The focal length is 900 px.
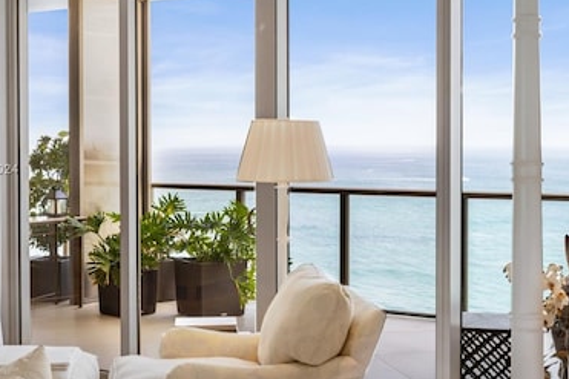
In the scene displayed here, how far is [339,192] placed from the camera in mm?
4569

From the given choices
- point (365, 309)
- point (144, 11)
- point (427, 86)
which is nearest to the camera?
point (365, 309)

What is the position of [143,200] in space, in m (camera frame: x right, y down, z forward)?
(-0.80, 0.06, 5.17)

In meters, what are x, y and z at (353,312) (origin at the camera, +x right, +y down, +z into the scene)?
(0.27, 0.47, 3.47)

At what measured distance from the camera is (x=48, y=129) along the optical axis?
216 inches

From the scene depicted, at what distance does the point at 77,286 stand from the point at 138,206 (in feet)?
2.21

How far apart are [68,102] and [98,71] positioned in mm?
280

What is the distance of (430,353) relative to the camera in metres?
4.40

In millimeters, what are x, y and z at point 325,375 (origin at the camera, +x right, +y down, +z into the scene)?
(151, 674, 3282)

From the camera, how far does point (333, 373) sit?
3284mm

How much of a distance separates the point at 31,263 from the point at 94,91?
1.18 metres

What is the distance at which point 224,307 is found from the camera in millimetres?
4863

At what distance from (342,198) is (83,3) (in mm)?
2042

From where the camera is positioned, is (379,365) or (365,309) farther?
(379,365)

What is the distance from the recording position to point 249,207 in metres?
4.82

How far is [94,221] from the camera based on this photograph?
17.5ft

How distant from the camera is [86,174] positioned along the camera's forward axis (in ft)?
17.6

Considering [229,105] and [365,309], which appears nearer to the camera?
[365,309]

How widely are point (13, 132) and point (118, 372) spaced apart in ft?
8.33

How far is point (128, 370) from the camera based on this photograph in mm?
3531

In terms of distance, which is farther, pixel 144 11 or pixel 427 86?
pixel 144 11

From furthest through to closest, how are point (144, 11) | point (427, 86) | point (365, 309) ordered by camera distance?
point (144, 11)
point (427, 86)
point (365, 309)

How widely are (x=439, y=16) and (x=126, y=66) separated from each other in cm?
188
